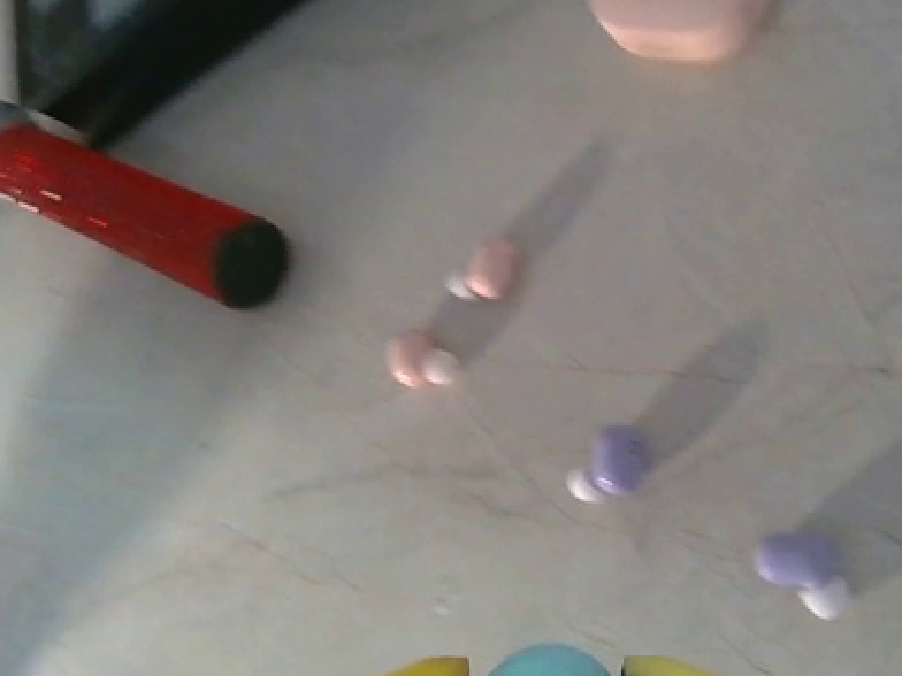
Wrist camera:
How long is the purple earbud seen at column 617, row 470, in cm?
2.7 cm
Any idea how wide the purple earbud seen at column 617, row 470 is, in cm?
1.8 cm
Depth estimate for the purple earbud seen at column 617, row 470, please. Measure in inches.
10.9 in
